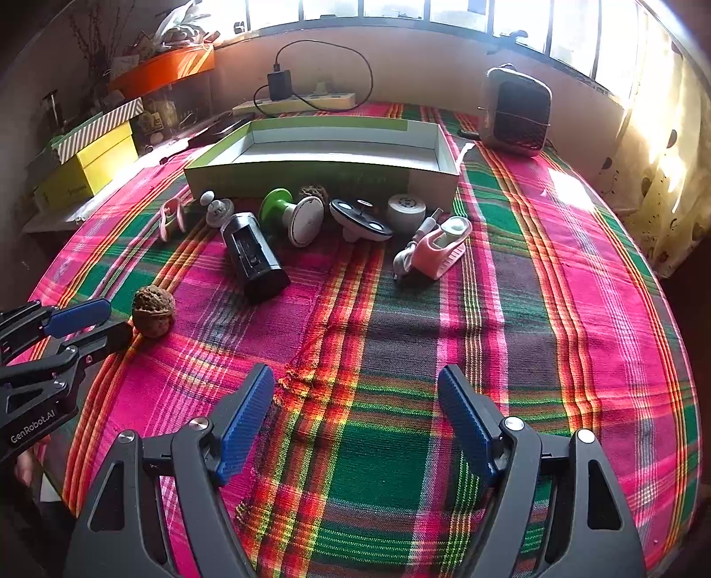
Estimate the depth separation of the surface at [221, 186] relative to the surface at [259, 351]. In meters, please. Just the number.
0.082
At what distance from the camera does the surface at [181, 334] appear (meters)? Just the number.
0.137
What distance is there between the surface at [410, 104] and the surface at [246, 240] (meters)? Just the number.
0.567
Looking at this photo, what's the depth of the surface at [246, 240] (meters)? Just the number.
0.152
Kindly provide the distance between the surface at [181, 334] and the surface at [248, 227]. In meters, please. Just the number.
0.077
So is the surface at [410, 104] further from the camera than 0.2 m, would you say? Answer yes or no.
Yes
